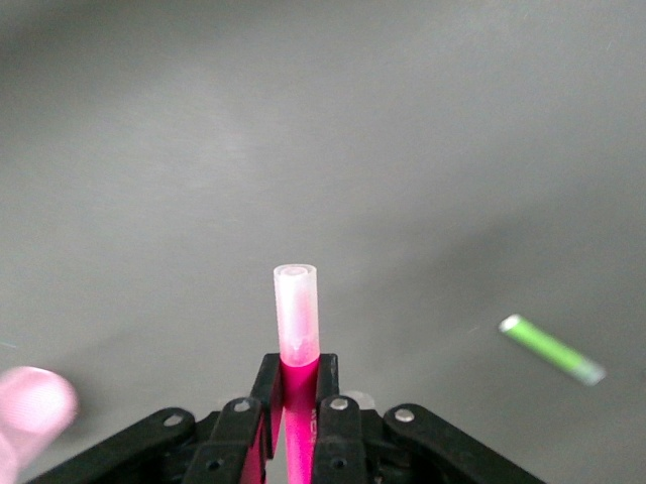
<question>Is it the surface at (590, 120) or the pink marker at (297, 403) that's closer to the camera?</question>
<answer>The pink marker at (297, 403) sits closer.</answer>
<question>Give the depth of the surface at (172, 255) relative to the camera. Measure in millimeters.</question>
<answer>About 417 millimeters from the camera.</answer>
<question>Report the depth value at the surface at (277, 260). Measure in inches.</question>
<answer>Estimated at 16.5 inches.</answer>
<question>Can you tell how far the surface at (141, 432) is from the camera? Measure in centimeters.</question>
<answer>10.5 centimeters or so.</answer>
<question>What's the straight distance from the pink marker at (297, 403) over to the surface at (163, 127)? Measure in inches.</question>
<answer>Estimated: 13.6 inches.</answer>
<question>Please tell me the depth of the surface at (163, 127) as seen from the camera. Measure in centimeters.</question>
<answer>Roughly 39.5 centimeters from the viewpoint.</answer>
